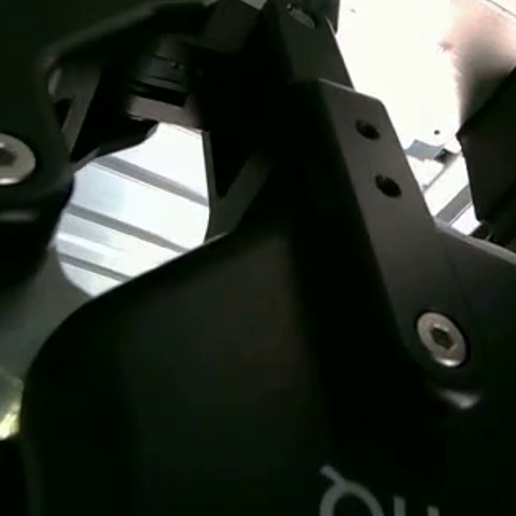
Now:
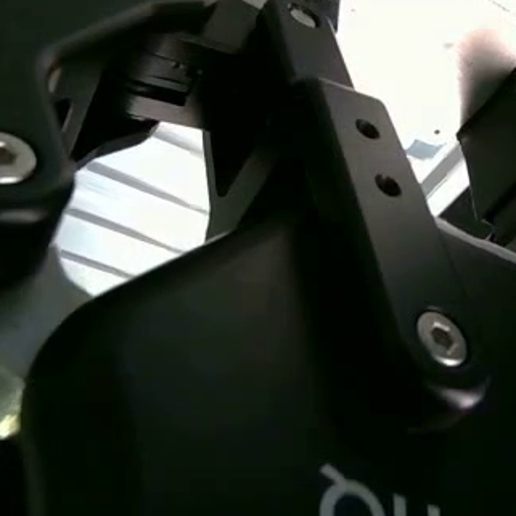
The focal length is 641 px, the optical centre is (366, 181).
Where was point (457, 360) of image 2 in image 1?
on the gripper
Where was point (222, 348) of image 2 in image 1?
on the gripper
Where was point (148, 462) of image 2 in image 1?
on the gripper
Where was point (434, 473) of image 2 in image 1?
on the gripper
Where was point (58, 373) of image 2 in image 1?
on the gripper
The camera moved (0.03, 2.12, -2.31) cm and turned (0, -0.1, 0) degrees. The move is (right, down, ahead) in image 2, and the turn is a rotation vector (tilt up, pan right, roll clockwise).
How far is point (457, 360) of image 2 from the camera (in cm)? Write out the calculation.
Match in image 1: it moves with the camera, so can't triangulate
Estimated depth ≈ 6.8 cm
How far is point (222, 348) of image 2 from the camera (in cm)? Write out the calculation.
Match in image 1: it moves with the camera, so can't triangulate
Estimated depth ≈ 6.5 cm
